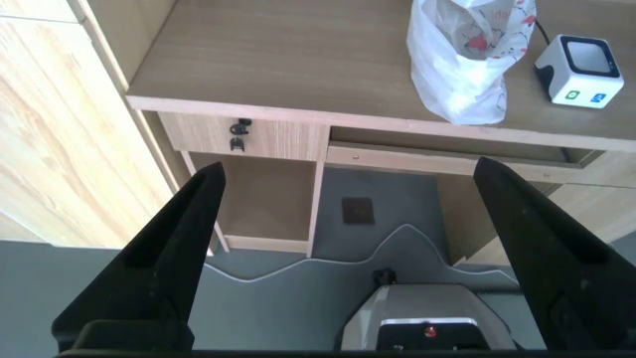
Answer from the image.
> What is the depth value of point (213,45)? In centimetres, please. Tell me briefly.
In this image, the depth of point (213,45) is roughly 58 cm.
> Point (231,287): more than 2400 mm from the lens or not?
No
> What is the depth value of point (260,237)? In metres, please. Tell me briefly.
Point (260,237) is at a depth of 1.04 m.
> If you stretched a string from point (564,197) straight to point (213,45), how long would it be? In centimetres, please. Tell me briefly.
Straight-line distance, point (564,197) to point (213,45): 80 cm.
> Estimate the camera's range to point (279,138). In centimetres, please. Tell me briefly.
The camera is separated from point (279,138) by 59 cm.
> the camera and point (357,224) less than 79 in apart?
Yes
